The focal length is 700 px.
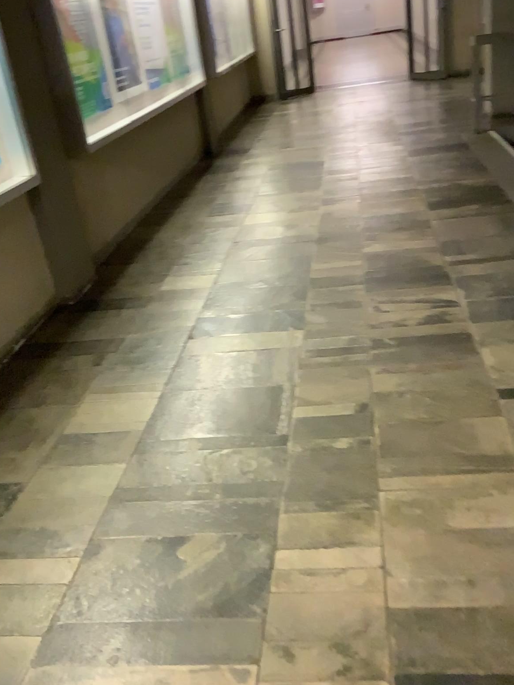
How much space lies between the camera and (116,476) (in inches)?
96.0

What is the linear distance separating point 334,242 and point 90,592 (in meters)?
2.99

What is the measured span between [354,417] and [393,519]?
0.59 meters

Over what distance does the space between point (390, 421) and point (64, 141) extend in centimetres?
266

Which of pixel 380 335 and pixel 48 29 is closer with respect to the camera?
pixel 380 335

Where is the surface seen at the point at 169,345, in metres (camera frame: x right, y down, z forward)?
(-0.42, 0.01, 3.39)

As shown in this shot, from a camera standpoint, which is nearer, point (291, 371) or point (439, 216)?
point (291, 371)

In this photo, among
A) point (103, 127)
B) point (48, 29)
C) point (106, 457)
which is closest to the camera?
point (106, 457)

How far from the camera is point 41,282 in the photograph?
3869mm

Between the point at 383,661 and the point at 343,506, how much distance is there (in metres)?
0.57

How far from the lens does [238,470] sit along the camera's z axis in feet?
7.78

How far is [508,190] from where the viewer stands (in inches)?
185

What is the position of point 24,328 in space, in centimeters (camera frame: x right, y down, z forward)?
(-122, -7, 369)

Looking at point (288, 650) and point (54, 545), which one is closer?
point (288, 650)

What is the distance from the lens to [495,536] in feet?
6.28

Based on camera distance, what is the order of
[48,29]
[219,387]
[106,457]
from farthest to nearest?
[48,29] → [219,387] → [106,457]

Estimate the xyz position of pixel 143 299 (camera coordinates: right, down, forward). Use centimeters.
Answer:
(-65, -25, 402)

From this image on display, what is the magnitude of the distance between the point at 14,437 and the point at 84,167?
227 cm

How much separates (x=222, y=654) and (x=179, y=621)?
17 cm

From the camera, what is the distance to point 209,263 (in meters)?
4.45

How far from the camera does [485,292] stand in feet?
11.3

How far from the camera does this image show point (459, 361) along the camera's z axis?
283cm

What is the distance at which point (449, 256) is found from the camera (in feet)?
13.0
